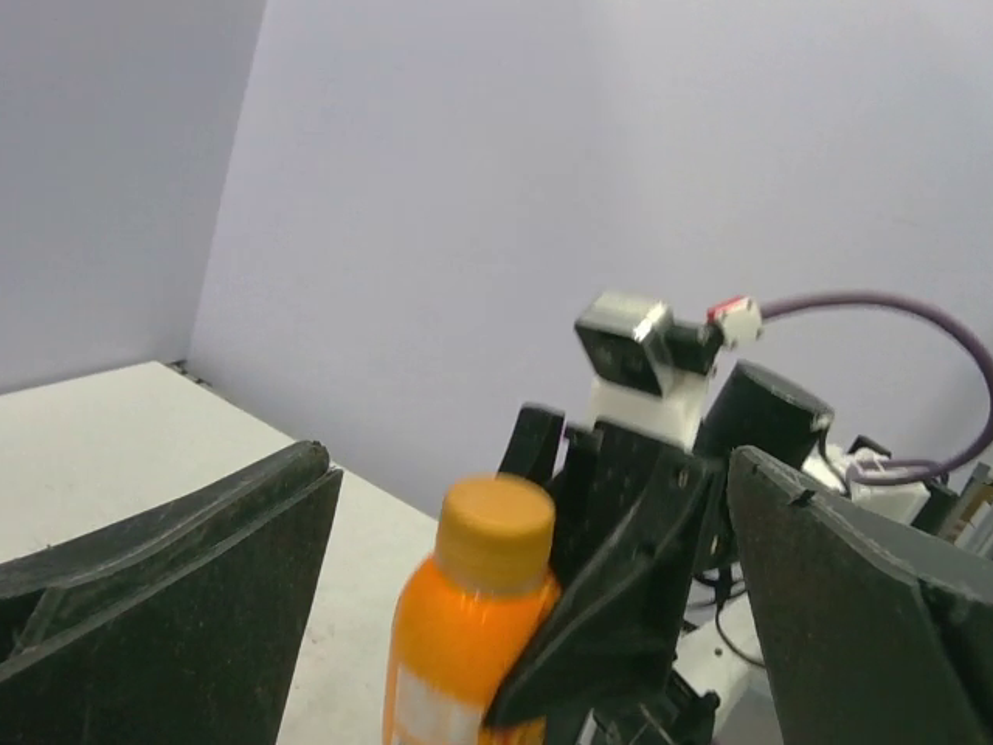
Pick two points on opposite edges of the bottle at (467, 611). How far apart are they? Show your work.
Real size: about 5.0 cm
Opposite edges: (398, 605), (542, 619)
Apparent size = sqrt((542 - 398)^2 + (619 - 605)^2) = 145 px
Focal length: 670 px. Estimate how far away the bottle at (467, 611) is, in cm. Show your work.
Distance = focal length * real size / apparent size = 670 * 5.0 / 145 = 23.1 cm
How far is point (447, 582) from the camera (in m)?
0.23
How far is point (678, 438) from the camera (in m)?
0.29
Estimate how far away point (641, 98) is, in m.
0.74
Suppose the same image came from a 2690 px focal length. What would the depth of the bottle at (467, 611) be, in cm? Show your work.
Distance = focal length * real size / apparent size = 2690 * 5.0 / 145 = 92.8 cm
